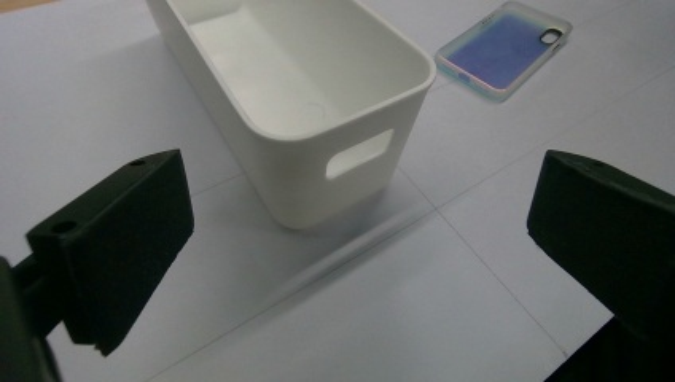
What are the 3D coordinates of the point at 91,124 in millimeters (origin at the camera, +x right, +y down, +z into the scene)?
(-187, -51, 261)

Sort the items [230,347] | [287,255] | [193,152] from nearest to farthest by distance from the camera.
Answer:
[230,347] < [287,255] < [193,152]

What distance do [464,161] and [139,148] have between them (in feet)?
0.78

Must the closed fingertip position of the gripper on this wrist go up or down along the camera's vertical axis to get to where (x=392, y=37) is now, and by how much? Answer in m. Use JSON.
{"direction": "up", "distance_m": 0.078}

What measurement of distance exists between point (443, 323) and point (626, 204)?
5.83 inches

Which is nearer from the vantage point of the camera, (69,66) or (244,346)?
(244,346)

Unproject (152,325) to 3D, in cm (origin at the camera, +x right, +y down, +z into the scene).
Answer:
(-10.0, 7.2, 18.4)

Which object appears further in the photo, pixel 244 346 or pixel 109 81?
pixel 109 81

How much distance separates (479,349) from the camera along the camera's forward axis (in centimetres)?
18.5

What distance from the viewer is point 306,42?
0.27 metres

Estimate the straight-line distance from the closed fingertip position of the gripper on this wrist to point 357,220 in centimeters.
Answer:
12.0

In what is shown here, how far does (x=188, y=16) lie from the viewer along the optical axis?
0.33 meters

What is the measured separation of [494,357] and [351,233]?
0.10 m

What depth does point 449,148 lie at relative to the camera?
10.35 inches

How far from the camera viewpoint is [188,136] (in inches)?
10.18

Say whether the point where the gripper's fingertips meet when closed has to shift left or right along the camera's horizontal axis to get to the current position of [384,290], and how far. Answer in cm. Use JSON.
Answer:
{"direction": "right", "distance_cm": 2.2}

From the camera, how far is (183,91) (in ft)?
0.94

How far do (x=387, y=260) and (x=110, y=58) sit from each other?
299 mm

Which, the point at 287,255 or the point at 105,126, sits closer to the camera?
the point at 287,255

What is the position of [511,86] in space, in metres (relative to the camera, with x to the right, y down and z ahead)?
(0.154, -0.093, 0.304)

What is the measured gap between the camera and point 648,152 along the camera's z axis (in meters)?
0.27

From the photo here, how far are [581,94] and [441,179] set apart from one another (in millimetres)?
172

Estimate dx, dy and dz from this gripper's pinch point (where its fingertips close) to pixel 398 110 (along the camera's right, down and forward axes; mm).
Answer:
(24, -33, 53)

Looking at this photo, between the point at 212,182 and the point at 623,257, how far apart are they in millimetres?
223

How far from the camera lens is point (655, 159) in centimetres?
26.6

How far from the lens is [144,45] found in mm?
317

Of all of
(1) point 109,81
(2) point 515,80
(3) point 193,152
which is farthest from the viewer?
(2) point 515,80
